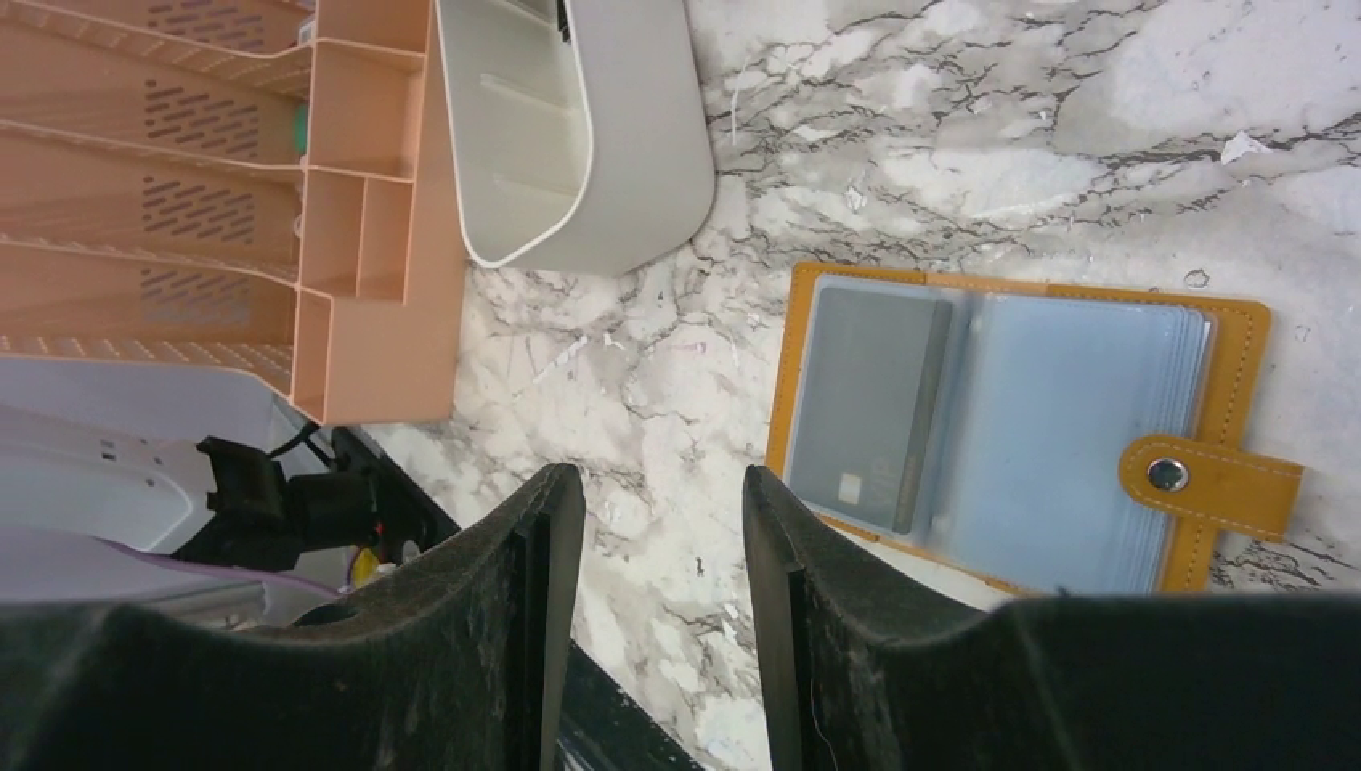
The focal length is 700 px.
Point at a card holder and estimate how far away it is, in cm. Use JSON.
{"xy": [1093, 378], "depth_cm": 21.2}
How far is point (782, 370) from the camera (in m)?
0.30
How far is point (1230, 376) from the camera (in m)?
0.19
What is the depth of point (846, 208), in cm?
28.2
